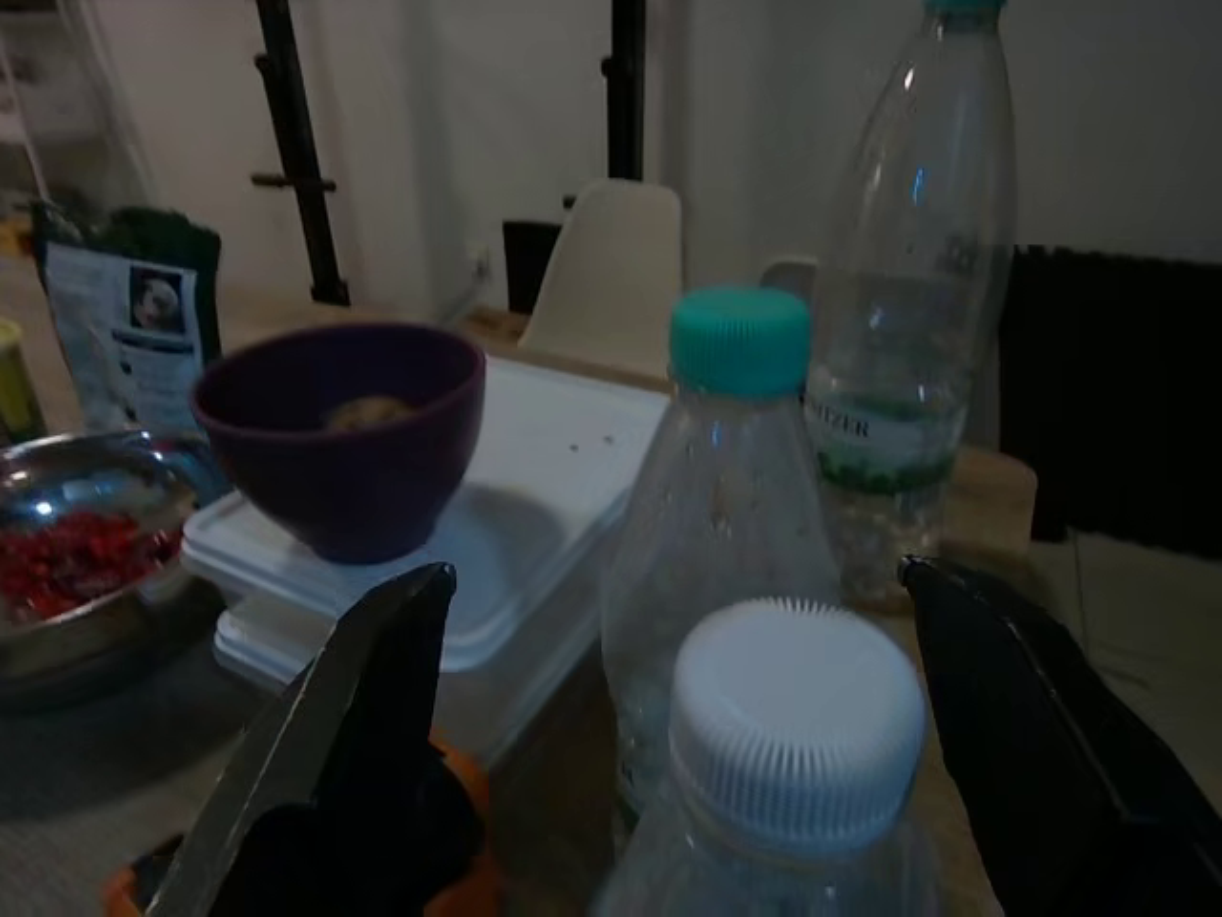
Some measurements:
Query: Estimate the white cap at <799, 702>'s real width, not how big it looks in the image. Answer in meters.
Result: 0.027
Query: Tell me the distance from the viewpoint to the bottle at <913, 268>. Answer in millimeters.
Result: 285
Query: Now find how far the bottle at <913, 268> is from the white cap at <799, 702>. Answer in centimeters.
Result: 23.9
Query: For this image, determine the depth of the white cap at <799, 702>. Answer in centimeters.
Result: 8.5
